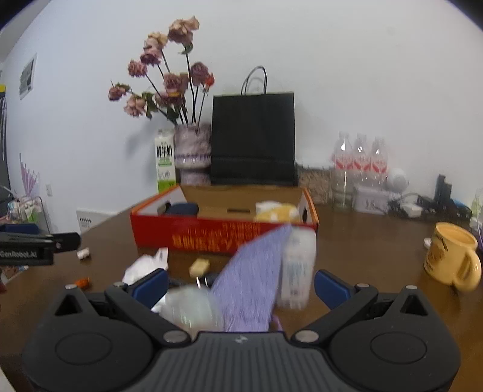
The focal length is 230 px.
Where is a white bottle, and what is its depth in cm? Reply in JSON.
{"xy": [297, 271], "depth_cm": 23.7}
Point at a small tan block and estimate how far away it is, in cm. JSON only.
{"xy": [200, 266], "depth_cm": 32.8}
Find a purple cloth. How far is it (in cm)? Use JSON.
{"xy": [251, 277], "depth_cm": 23.6}
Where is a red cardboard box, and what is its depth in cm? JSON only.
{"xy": [225, 238], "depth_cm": 35.8}
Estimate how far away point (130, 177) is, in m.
0.929
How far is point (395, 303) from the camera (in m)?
0.066
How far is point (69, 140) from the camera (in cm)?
97.2
